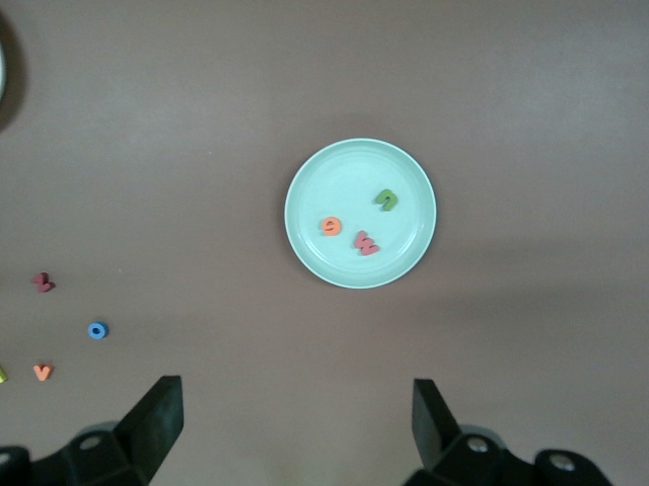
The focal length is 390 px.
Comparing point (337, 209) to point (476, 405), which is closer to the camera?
point (337, 209)

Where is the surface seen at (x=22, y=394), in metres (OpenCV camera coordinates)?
(-0.473, 0.233, 0.604)

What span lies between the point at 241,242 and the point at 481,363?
1.287ft

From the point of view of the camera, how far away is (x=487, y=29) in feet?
1.609

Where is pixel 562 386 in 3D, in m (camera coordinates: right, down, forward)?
(0.352, 0.213, 0.582)

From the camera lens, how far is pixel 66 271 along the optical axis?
22.20 inches

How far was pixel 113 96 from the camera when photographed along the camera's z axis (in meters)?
0.515

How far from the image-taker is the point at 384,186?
52.7 cm

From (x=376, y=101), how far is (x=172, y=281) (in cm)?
37.8

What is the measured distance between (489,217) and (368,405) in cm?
33.0

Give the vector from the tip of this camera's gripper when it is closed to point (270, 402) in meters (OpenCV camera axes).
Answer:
(-0.076, 0.182, 0.434)

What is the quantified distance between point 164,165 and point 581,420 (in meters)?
0.719

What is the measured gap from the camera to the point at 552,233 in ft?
1.767

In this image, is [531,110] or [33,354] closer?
[531,110]

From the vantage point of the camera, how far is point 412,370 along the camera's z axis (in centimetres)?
58.2

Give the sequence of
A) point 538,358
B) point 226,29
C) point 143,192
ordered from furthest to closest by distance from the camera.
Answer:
point 538,358, point 143,192, point 226,29

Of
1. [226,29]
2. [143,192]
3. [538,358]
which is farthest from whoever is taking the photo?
[538,358]

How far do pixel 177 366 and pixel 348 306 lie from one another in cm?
27.4

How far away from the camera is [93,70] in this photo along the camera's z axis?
509 mm

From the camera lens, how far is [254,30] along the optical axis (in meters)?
0.496

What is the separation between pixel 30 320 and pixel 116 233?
19.6 cm

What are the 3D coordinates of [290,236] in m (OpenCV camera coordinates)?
(-0.048, -0.011, 0.522)

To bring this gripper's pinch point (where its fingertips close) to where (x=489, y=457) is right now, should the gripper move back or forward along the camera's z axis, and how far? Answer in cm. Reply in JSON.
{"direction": "back", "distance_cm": 6.4}

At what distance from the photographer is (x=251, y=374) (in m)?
0.589

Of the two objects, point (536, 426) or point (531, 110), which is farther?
point (536, 426)

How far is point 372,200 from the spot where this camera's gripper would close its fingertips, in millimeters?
393

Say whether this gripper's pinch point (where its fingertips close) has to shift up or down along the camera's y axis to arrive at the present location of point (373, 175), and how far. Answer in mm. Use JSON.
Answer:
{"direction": "up", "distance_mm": 152}
